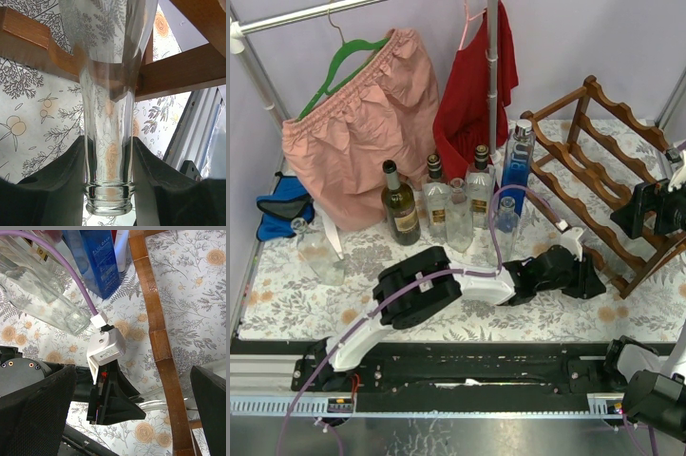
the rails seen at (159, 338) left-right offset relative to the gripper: 22 mm to the right
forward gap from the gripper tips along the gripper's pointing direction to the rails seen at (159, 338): 35 mm
